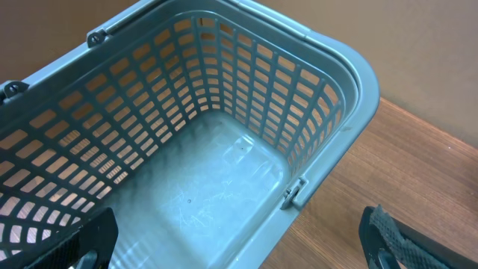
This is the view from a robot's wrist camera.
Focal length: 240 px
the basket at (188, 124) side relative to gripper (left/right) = left
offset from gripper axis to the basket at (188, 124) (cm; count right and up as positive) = (-10.5, -12.9)
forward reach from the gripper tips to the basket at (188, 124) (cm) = 38.8
